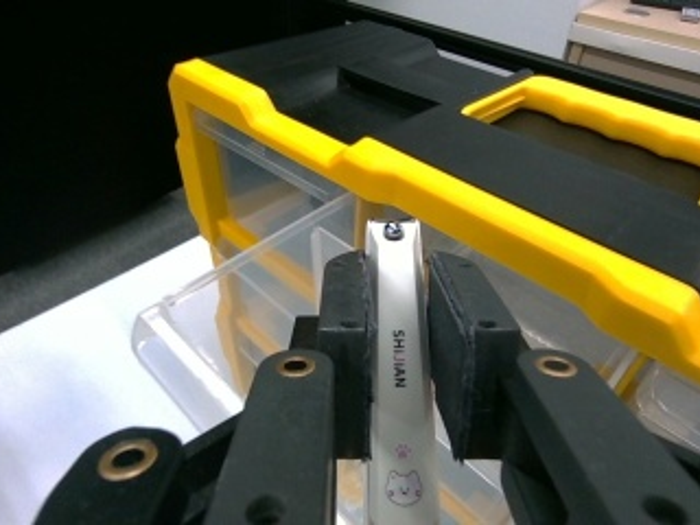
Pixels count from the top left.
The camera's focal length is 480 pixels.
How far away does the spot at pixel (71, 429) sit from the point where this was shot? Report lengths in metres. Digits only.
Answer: 0.434
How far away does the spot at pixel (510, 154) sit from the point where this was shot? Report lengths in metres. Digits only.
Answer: 0.190
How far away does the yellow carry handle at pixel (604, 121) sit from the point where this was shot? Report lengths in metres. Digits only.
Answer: 0.238
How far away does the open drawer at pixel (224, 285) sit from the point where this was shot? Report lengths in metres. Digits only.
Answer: 0.171
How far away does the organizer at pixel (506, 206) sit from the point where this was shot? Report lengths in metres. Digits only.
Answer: 0.162
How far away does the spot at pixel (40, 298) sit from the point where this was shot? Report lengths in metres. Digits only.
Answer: 1.404
